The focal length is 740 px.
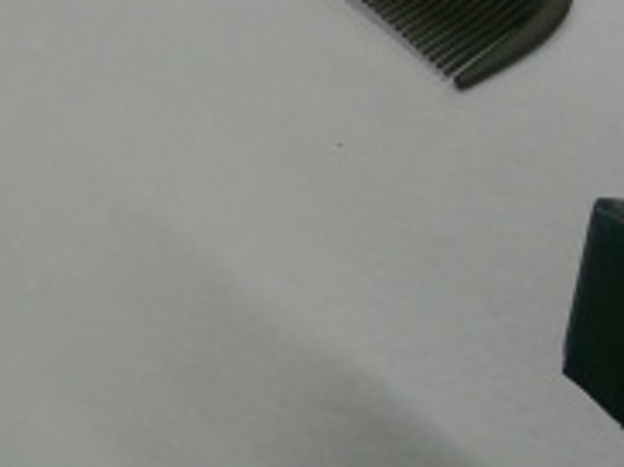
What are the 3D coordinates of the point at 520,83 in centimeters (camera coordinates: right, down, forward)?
(4.9, -3.6, 18.8)

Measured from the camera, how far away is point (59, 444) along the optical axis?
14.2 centimetres

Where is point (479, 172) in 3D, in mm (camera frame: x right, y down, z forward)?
(36, -14, 174)

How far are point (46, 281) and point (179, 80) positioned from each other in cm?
6.6

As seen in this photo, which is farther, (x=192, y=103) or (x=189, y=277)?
(x=192, y=103)

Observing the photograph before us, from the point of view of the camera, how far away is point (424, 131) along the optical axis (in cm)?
18.1

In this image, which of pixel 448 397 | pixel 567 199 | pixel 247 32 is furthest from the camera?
pixel 247 32

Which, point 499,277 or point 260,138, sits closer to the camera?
point 499,277

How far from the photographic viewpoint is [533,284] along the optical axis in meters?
0.158

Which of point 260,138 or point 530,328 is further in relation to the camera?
point 260,138

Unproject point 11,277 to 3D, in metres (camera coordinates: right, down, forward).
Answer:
(-0.069, 0.010, 0.162)

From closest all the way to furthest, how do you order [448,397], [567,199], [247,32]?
[448,397], [567,199], [247,32]

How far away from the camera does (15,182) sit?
0.177 meters

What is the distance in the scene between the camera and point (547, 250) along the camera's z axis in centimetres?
16.2

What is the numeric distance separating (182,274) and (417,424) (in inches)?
2.30

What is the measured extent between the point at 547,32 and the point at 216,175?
90 millimetres

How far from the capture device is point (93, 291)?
0.160 m

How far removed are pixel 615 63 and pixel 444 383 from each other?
0.308 ft

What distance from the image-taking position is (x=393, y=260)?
162 mm

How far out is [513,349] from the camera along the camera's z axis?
0.151 metres

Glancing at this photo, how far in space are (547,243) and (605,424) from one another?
0.128ft

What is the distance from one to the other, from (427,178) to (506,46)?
45 mm

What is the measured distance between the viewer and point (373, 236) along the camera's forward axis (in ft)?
0.543
